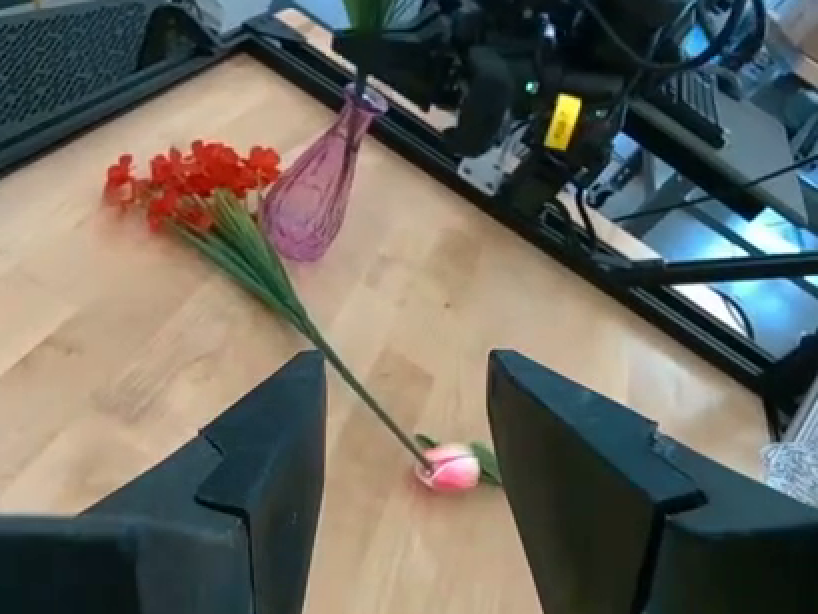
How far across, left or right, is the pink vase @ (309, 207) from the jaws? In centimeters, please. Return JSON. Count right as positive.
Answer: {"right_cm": -4.3}
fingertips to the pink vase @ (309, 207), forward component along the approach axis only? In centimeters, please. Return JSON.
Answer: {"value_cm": 43.0}
